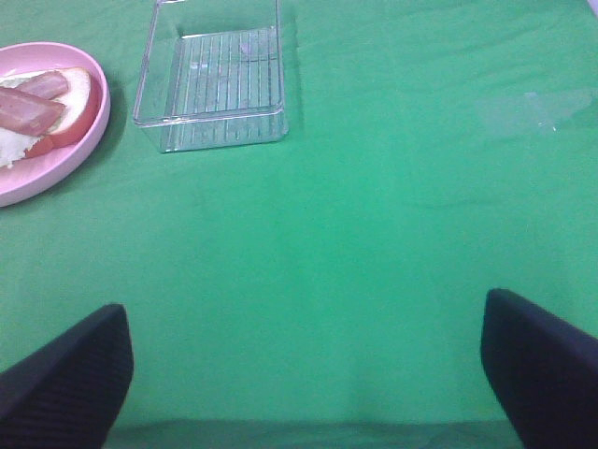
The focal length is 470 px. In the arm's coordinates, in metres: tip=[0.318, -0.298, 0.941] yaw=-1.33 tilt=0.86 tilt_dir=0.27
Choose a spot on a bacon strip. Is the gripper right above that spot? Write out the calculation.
Bacon strip: pixel (28, 114)
Where the gripper would land: (301, 410)
Gap right in the image ≈ -0.249 m
Gap up in the image ≈ 0.256 m
Image right, in the arm's axes = (cos(yaw), sin(yaw)) = (cos(-1.33), sin(-1.33)) = (0.238, -0.971)
Image up, in the arm's axes = (-sin(yaw), cos(yaw)) = (0.971, 0.238)
Move = gap right × image right + gap up × image up = -0.249 × (0.238, -0.971) + 0.256 × (0.971, 0.238) = (0.189, 0.303) m
New position = tip + move = (0.318, -0.298) + (0.189, 0.303) = (0.507, 0.005) m
Distance to move = √(0.189² + 0.303²) = 0.357 m
Lined up (within 0.02 m)? 0.357 ≥ 0.02, so no
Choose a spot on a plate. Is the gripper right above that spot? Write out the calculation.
Plate: pixel (34, 175)
Where the gripper would land: (301, 410)
Gap right in the image ≈ -0.240 m
Gap up in the image ≈ 0.201 m
Image right, in the arm's axes = (cos(yaw), sin(yaw)) = (cos(-1.33), sin(-1.33)) = (0.238, -0.971)
Image up, in the arm's axes = (-sin(yaw), cos(yaw)) = (0.971, 0.238)
Move = gap right × image right + gap up × image up = -0.240 × (0.238, -0.971) + 0.201 × (0.971, 0.238) = (0.138, 0.281) m
New position = tip + move = (0.318, -0.298) + (0.138, 0.281) = (0.456, -0.017) m
Distance to move = √(0.138² + 0.281²) = 0.313 m
Lined up (within 0.02 m)? 0.313 ≥ 0.02, so no
